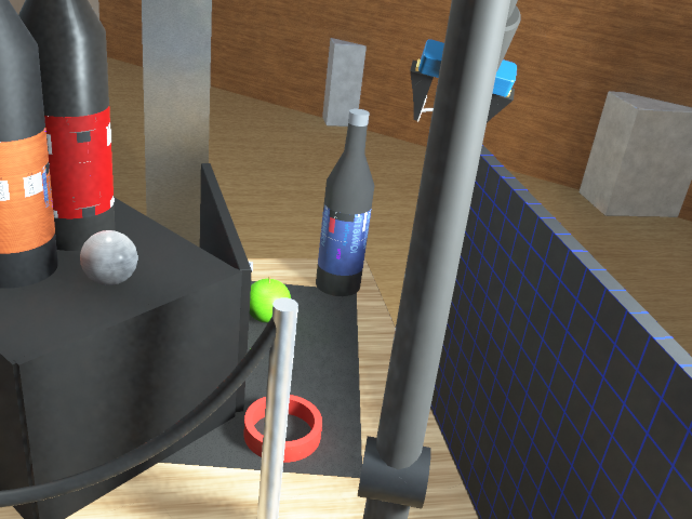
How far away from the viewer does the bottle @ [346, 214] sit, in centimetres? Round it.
roughly 112cm

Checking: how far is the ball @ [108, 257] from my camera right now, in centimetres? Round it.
roughly 72cm

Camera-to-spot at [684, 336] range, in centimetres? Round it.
roughly 254cm

